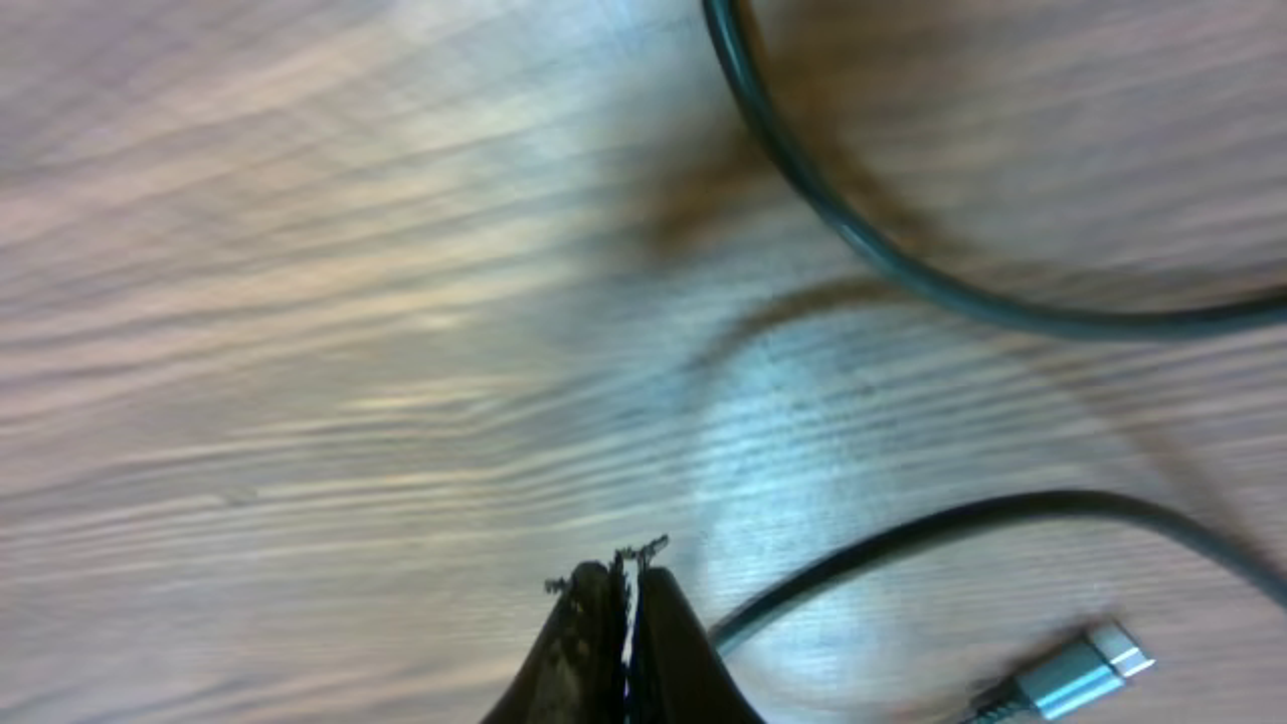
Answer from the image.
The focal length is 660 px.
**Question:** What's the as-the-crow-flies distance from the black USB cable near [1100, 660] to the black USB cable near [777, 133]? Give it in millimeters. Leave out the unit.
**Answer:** 148

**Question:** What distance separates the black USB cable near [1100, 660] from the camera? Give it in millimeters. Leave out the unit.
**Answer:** 154

